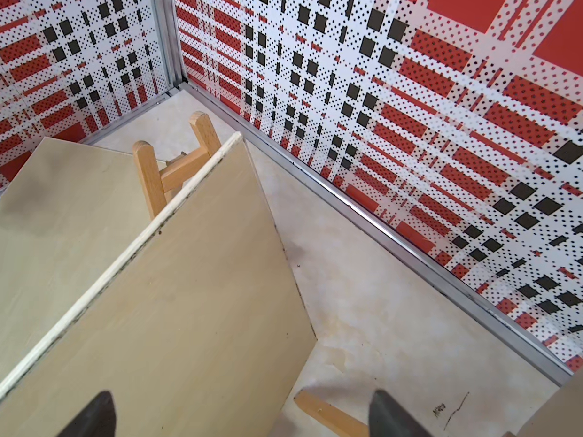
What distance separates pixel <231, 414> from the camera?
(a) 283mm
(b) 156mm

(a)

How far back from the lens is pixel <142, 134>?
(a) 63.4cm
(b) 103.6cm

(a)

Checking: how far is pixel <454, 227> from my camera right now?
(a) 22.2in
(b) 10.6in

(a)

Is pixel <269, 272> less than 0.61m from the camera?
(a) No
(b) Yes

(b)

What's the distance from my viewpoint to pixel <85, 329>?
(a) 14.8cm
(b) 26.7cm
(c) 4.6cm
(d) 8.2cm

(a)

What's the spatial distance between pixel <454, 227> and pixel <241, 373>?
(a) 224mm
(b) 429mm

(b)

